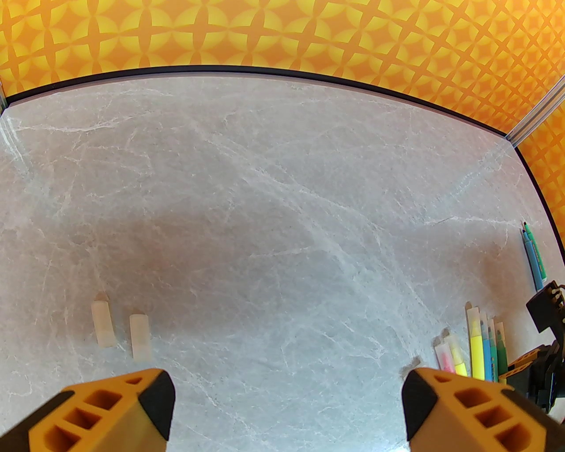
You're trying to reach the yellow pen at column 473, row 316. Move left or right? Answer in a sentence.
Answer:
From the hand's current position, the yellow pen at column 473, row 316 is to the right.
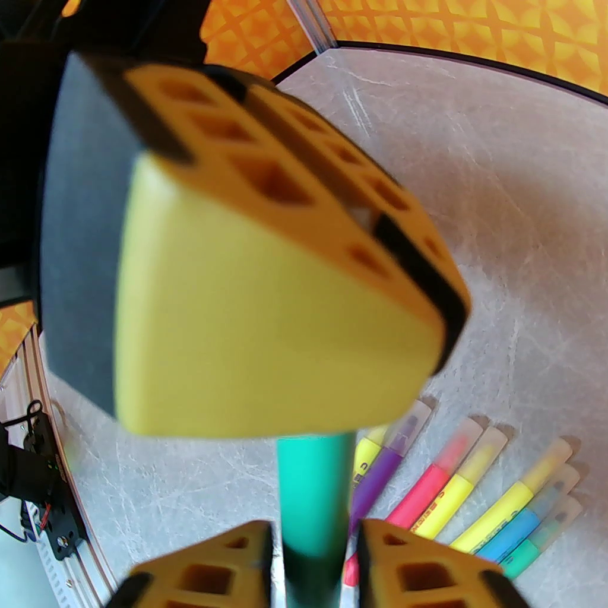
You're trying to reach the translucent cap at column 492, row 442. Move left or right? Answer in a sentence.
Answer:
From the hand's current position, the translucent cap at column 492, row 442 is to the right.
